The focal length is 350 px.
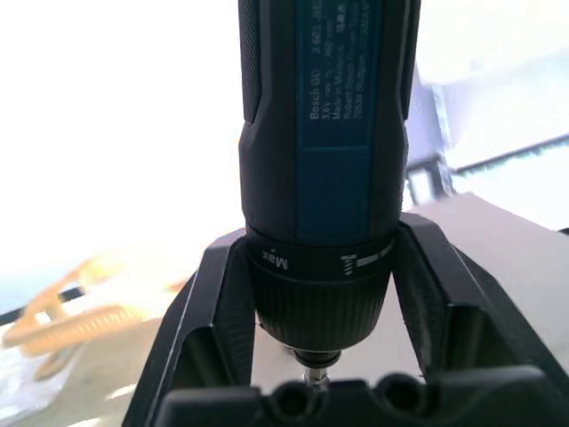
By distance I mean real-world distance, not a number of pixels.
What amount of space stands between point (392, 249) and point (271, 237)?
1.12 inches

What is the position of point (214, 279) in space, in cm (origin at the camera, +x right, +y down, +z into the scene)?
(-1.4, 1.3, 7.0)

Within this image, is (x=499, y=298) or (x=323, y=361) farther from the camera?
(x=323, y=361)

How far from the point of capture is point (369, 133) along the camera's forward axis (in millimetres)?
64

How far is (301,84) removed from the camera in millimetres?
60

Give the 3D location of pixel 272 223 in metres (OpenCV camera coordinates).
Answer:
(-0.003, 0.002, 0.072)

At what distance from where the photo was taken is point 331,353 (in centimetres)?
9.4

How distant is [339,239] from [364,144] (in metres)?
0.02

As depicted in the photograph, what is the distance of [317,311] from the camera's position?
7.9 cm

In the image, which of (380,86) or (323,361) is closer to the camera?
(380,86)

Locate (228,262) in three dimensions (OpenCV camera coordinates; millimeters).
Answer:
(-13, 11, 76)

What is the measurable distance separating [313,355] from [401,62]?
7.5 cm

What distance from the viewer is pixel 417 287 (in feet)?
0.23

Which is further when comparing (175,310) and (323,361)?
(323,361)

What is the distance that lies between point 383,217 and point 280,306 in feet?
0.10

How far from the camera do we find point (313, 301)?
0.08 metres

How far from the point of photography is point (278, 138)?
6.4 centimetres

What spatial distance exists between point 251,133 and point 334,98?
1.8 centimetres

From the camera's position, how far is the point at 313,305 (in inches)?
3.08

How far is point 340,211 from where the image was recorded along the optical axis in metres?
0.07
